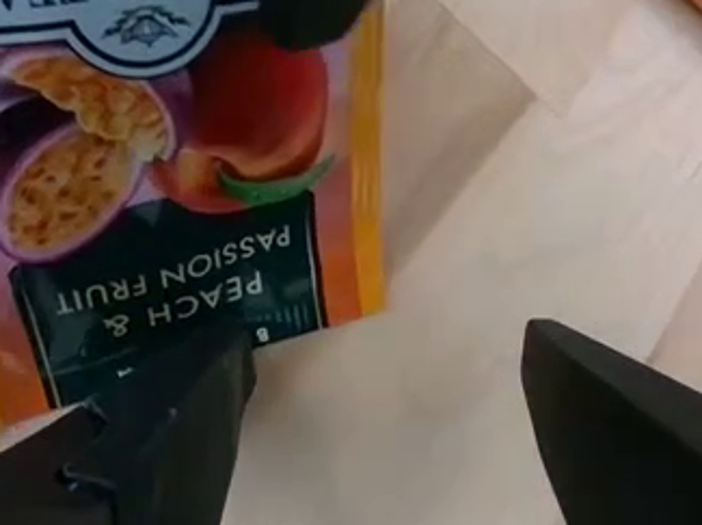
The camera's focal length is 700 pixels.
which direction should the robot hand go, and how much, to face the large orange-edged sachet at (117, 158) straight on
left: 3.7 cm / up: 3.4 cm
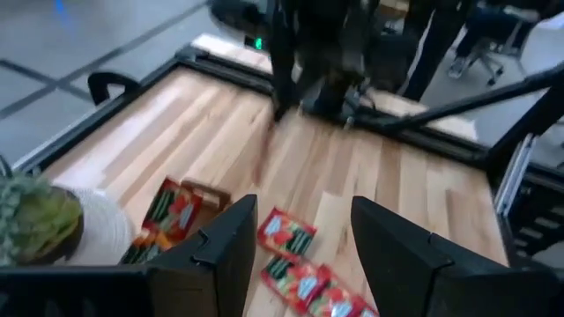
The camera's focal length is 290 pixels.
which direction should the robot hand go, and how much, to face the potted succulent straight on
left: 26.3 cm / down: 10.2 cm
